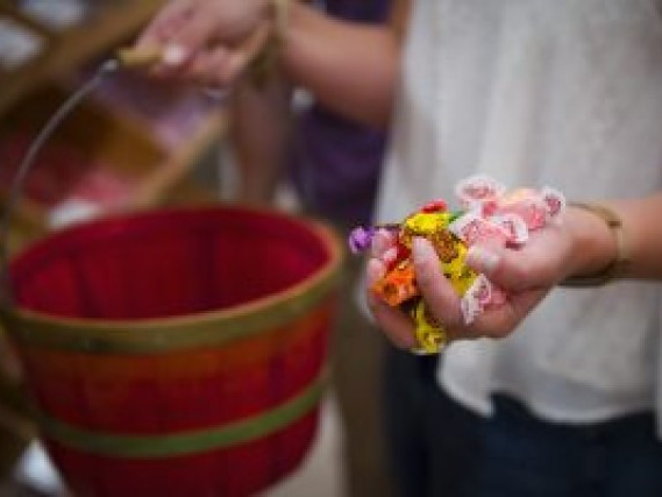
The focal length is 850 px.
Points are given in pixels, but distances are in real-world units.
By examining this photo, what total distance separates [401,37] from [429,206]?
1.37 ft

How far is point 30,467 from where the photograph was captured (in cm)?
148

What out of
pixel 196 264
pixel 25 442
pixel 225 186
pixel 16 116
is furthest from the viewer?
pixel 225 186

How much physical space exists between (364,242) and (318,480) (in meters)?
1.37

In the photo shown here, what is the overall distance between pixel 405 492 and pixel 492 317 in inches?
24.1

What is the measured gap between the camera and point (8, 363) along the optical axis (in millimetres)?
1225

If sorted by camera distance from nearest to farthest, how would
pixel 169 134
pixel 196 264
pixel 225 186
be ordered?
pixel 196 264
pixel 169 134
pixel 225 186

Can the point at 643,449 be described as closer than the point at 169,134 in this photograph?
Yes

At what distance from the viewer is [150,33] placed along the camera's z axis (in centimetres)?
82

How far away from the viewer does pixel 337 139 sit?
1383mm

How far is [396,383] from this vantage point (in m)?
0.98

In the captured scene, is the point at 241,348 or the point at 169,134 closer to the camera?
the point at 241,348

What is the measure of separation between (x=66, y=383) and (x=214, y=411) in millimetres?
128

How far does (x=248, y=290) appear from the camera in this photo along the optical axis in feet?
3.15

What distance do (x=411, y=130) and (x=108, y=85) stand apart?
1106mm

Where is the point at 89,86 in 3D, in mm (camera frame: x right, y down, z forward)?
(-222, -149, 787)

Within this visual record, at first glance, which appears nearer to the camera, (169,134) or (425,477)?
(425,477)

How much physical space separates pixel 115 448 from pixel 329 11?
0.74m

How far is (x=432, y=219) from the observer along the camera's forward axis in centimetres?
51

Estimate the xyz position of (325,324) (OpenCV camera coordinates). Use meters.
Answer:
(-0.01, 0.07, 0.83)

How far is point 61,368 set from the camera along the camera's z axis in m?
0.72

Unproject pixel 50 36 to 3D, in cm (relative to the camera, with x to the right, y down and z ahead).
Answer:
(-40, -30, 123)

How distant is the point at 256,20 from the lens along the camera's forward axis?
85cm
